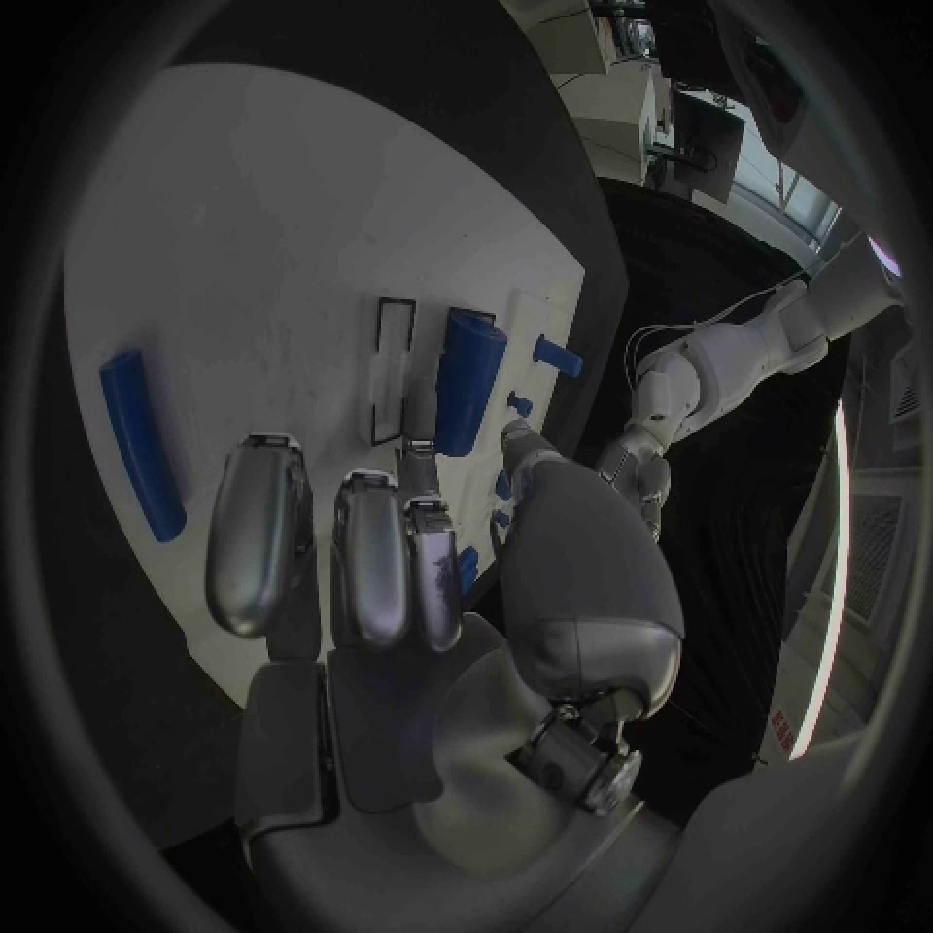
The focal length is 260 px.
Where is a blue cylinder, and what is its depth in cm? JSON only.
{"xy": [475, 348], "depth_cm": 12.2}
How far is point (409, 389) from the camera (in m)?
0.126
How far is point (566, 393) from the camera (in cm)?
38.4
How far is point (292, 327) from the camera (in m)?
0.082
